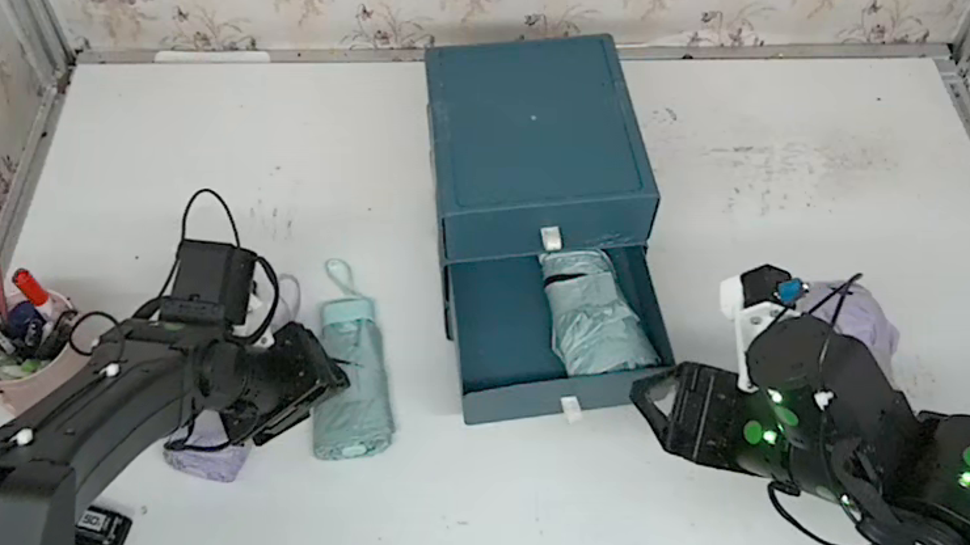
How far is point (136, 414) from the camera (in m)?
0.584
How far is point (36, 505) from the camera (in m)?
0.444
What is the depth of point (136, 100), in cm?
119.3
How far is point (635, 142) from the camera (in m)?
0.850
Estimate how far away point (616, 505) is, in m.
0.871
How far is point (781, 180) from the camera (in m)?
1.111
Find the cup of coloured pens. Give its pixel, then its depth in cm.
(13, 313), 87.8 cm
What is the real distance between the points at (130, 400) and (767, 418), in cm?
40.8
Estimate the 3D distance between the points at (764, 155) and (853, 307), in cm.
25.6
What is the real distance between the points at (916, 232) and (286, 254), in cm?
70.4
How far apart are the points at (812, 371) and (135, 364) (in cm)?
41.7
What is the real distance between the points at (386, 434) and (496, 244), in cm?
21.7
